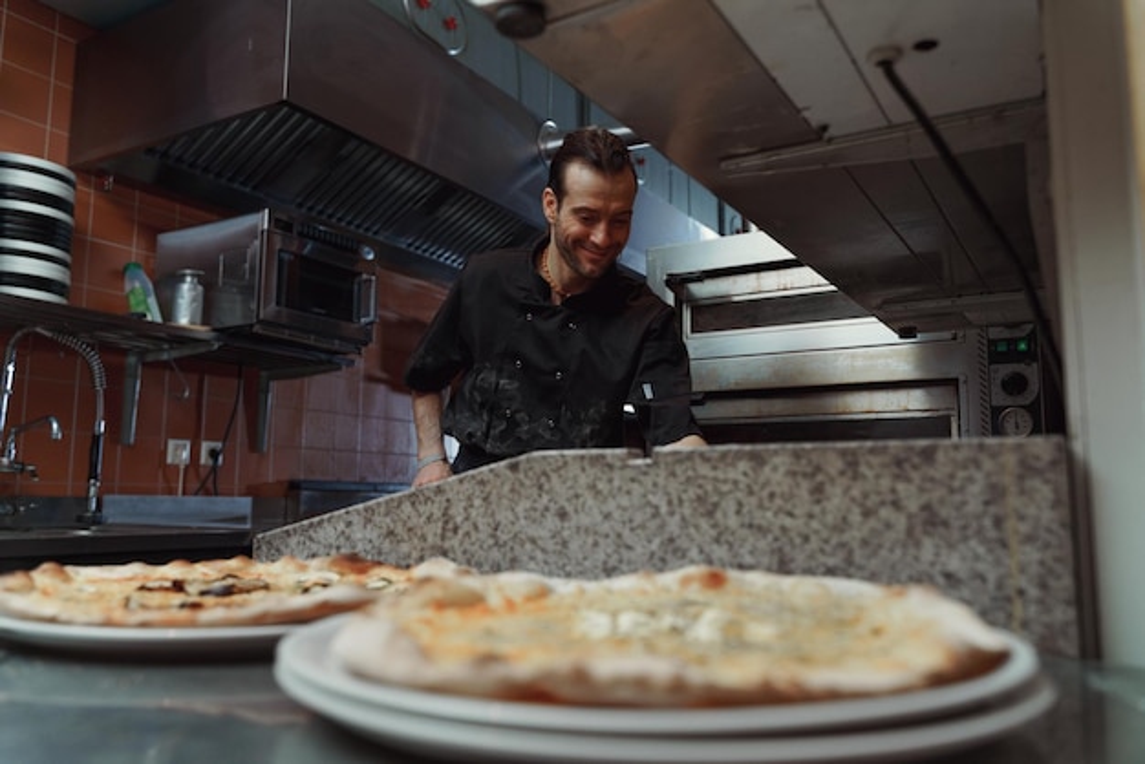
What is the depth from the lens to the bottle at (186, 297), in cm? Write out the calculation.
Edge pixels: (190, 268), (186, 326)
Actual size parallel to the image plane ~ 21.2 cm
Size in pixels = sqrt((190 - 186)**2 + (326 - 268)**2) = 58 px
Focal length ~ 900 px
Depth = focal length * actual size / size in pixels = 900 * 21.2 / 58 = 329.0 cm
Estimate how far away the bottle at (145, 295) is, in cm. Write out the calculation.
Edge pixels: (131, 261), (147, 320)
Actual size parallel to the image plane ~ 22.2 cm
Size in pixels = sqrt((147 - 131)**2 + (320 - 261)**2) = 61 px
Depth = focal length * actual size / size in pixels = 900 * 22.2 / 61 = 327.5 cm
